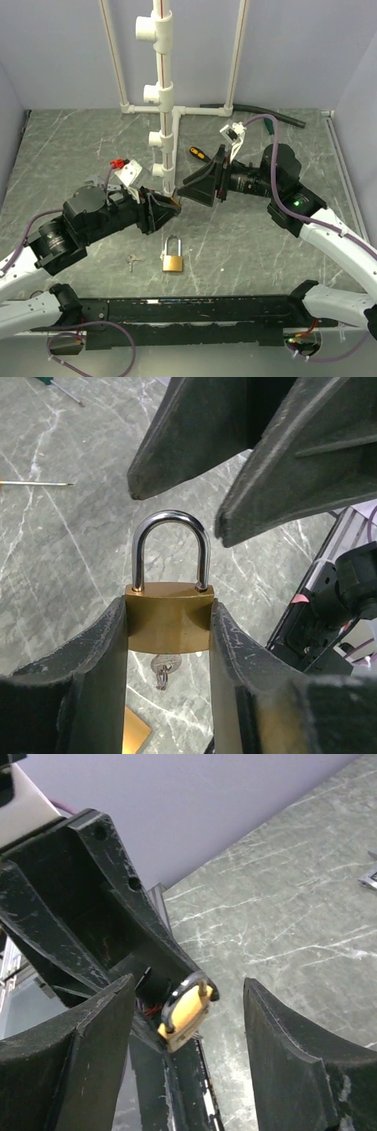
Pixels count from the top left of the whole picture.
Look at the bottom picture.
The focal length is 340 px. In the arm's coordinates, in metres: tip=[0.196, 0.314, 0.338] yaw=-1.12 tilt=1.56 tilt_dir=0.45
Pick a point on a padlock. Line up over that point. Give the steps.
Padlock: at (186, 1010)
Spot straight below the gripper: (353, 1124)
Error right in the picture ≈ -0.020 m
Error up in the picture ≈ 0.006 m
Picture right, in the arm's axes = (cos(yaw), sin(yaw)) = (cos(-1.12), sin(-1.12)) = (0.436, -0.900)
Picture up, in the arm's axes = (-sin(yaw), cos(yaw)) = (0.900, 0.436)
Move = error right × picture right + error up × picture up = -0.020 × (0.436, -0.900) + 0.006 × (0.900, 0.436) = (-0.003, 0.021) m
New position = tip + move = (0.196, 0.314) + (-0.003, 0.021) = (0.193, 0.335) m
Distance to move = √((-0.003)² + 0.021²) = 0.021 m
Lined up already (within 0.02 m)? 0.021 ≥ 0.02, so no
